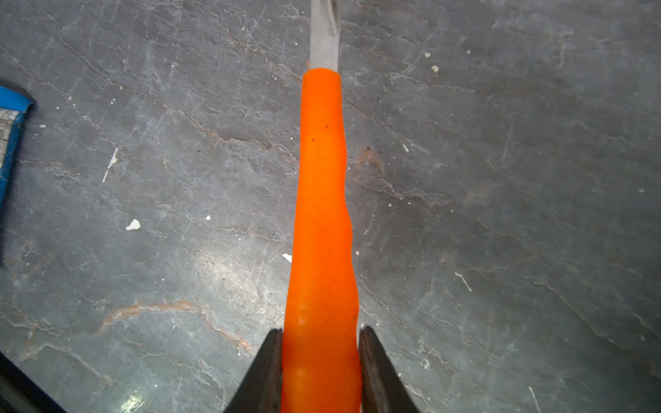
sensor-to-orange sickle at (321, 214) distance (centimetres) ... 8.6
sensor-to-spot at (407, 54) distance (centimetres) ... 16.1
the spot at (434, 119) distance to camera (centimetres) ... 16.1
